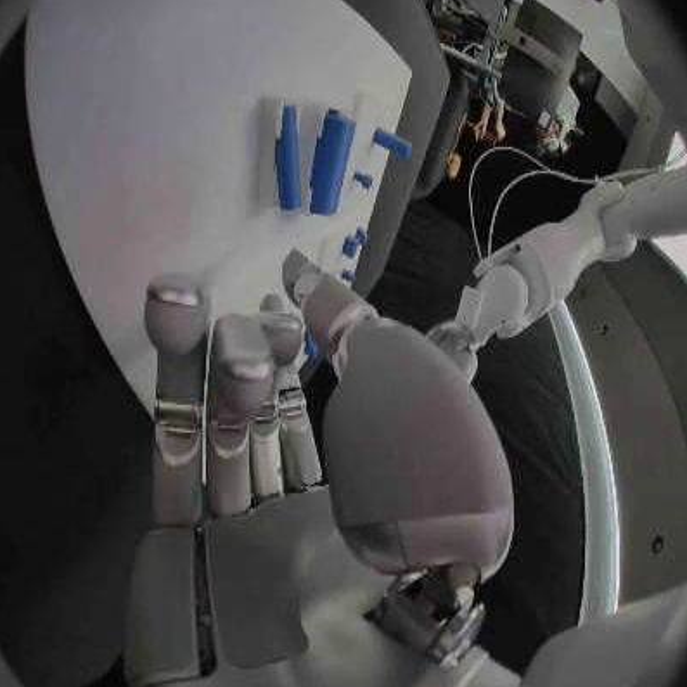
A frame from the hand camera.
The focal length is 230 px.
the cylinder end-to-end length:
6 cm.
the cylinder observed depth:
14 cm.
